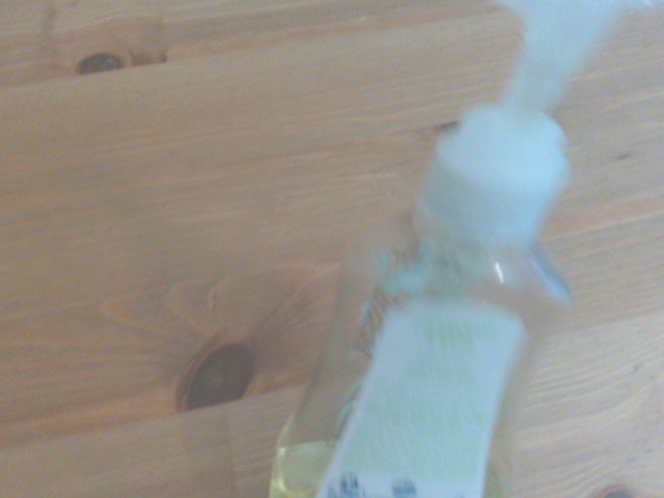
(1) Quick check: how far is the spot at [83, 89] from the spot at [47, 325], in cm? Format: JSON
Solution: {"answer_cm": 9.9}
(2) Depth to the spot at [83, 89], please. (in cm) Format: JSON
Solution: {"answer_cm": 26.5}
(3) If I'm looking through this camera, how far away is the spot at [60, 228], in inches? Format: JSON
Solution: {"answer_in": 9.9}
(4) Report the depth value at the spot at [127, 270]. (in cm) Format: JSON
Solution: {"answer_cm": 24.8}
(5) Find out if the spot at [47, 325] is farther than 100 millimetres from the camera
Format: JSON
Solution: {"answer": true}
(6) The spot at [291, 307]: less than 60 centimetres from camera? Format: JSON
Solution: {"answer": true}
